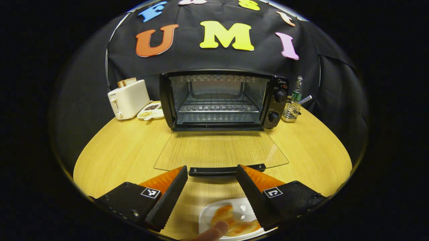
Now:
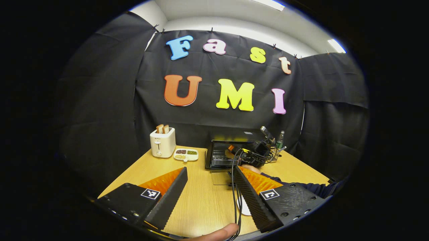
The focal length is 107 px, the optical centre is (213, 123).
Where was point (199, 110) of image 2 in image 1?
[178, 55]
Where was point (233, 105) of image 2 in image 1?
[224, 44]
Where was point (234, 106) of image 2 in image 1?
[225, 45]
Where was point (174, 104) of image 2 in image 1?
[147, 55]
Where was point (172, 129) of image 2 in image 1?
[137, 81]
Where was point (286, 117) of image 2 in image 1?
[299, 66]
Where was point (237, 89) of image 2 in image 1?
[227, 29]
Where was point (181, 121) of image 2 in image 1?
[157, 71]
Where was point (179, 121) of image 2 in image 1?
[155, 71]
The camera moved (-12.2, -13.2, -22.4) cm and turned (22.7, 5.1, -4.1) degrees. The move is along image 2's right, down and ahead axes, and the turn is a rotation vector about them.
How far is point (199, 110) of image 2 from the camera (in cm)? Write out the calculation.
Match in image 1: (178, 55)
Lens distortion: too large to triangulate
Depth ≈ 81.6 cm
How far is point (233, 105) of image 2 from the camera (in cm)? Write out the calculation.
Match in image 1: (224, 44)
Lens distortion: too large to triangulate
Depth ≈ 84.6 cm
